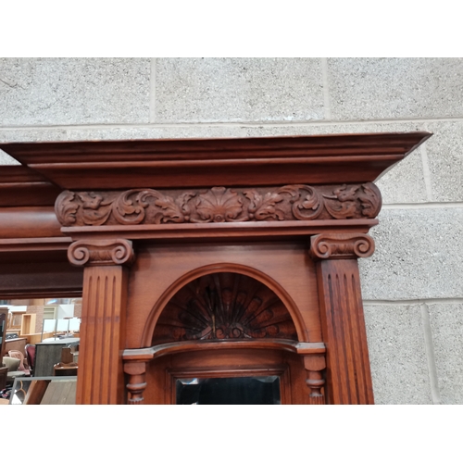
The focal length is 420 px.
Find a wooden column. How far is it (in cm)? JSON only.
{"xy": [343, 315], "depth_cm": 79.6}
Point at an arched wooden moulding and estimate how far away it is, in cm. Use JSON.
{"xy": [223, 307], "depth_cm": 101.1}
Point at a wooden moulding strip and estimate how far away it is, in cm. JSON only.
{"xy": [222, 230], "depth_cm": 81.3}
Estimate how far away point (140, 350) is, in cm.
80.6
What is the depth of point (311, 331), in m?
0.820
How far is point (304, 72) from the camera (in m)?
1.261
